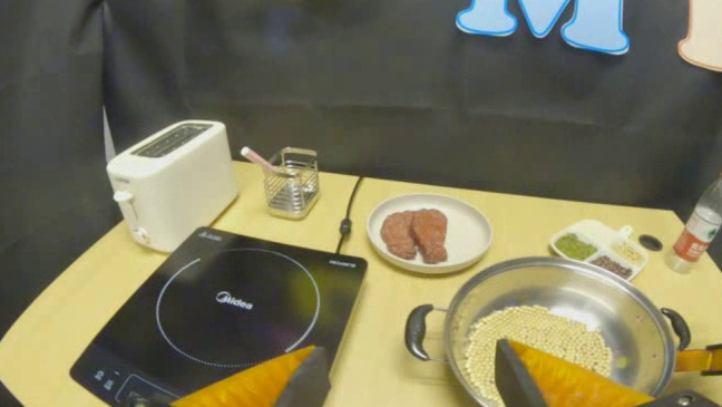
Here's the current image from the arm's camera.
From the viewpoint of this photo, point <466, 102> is 71.7cm away.
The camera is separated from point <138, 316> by 37.5cm.
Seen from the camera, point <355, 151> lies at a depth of 83.8cm.
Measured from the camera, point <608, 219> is 67.5cm away.
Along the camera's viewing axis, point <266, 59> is 75.0cm out.
